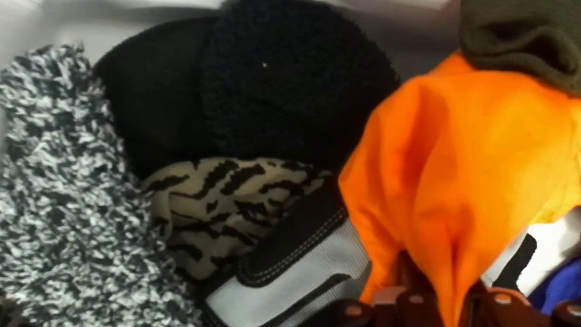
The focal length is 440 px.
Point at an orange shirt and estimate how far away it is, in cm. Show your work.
Location: (465, 167)
Opposite edges: (431, 283), (500, 72)
Span in pixels = √((500 − 431)² + (283 − 72)²) = 222 px
Physical span ≈ 6.9 cm
Distance = focal length × physical span / span in pixels = 440 × 6.9 / 222 = 13.7 cm
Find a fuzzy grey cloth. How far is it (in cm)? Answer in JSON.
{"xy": [74, 254], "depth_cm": 16.3}
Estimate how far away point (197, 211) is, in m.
0.17
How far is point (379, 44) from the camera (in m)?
0.18
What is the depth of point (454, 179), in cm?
12.5
